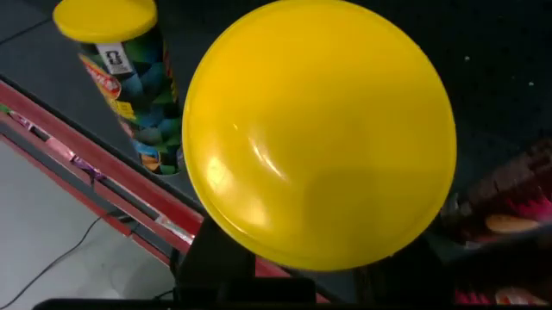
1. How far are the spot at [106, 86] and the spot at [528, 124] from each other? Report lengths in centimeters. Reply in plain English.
Measured in 3D, the distance from the spot at [106, 86] to the spot at [528, 124] is 46.8 centimetres.
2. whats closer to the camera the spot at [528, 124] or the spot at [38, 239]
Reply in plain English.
The spot at [528, 124] and the spot at [38, 239] differ in depth, and the closer of them is the spot at [528, 124].
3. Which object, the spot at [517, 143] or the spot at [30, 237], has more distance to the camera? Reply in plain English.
Of the spot at [517, 143] and the spot at [30, 237], the more distant from the viewpoint is the spot at [30, 237].
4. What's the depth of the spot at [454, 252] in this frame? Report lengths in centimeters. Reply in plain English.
The distance between the lens and the spot at [454, 252] is 33.2 centimetres.
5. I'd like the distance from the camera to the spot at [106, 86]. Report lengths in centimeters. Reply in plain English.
The range from the camera to the spot at [106, 86] is 24.2 centimetres.
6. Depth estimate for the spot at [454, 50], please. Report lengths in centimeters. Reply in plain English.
The camera is separated from the spot at [454, 50] by 33.5 centimetres.
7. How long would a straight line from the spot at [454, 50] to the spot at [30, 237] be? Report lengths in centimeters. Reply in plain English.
From the spot at [454, 50] to the spot at [30, 237] it is 146.9 centimetres.
